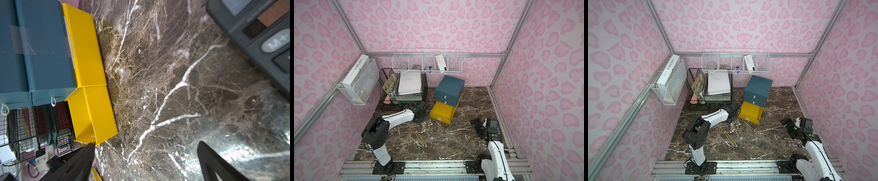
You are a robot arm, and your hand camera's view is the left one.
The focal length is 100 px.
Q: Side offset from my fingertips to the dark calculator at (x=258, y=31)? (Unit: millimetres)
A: 93 mm to the right
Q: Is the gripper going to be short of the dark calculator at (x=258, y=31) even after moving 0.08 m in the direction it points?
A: Nope
